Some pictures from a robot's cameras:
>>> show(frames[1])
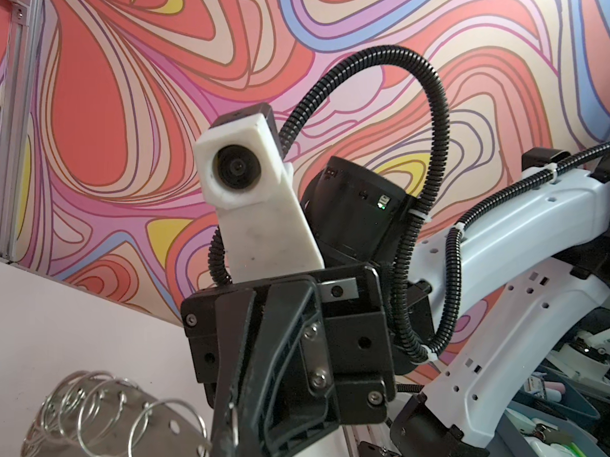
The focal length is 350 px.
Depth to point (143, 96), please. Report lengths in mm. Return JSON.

{"answer_mm": 604}

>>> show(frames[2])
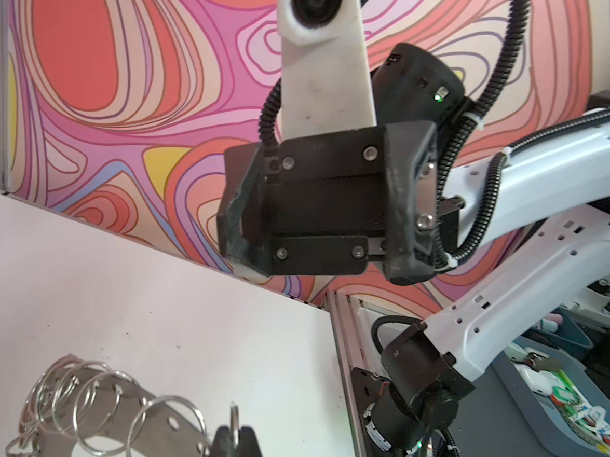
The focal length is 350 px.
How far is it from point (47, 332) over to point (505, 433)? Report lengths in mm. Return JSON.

{"answer_mm": 687}

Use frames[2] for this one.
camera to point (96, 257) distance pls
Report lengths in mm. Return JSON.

{"answer_mm": 533}

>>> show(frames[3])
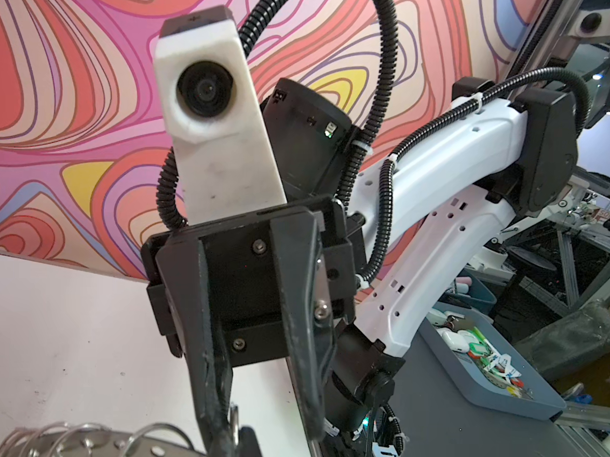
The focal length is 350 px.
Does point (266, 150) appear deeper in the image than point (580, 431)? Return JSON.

{"answer": false}

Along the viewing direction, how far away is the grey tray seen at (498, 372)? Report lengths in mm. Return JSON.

{"answer_mm": 770}

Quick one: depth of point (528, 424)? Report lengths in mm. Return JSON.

{"answer_mm": 681}

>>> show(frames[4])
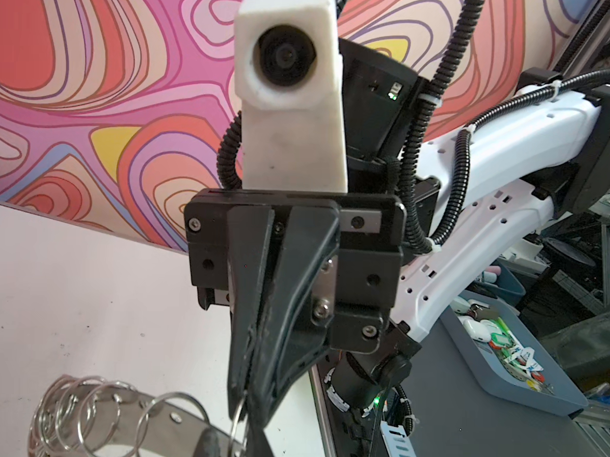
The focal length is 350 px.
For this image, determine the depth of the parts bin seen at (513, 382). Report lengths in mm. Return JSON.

{"answer_mm": 670}

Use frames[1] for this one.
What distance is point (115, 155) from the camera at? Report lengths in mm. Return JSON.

{"answer_mm": 621}

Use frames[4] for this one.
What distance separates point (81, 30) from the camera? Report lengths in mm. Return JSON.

{"answer_mm": 508}

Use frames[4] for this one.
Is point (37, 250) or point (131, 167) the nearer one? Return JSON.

{"answer": "point (37, 250)"}

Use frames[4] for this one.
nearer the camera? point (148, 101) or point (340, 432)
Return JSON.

{"answer": "point (340, 432)"}

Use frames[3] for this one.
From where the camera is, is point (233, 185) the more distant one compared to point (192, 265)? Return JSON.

{"answer": true}

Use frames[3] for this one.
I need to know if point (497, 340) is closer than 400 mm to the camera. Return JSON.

{"answer": false}

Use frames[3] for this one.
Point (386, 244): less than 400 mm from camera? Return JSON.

{"answer": true}

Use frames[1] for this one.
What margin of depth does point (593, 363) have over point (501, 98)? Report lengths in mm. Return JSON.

{"answer_mm": 540}

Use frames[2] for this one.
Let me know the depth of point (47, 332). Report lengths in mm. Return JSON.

{"answer_mm": 374}

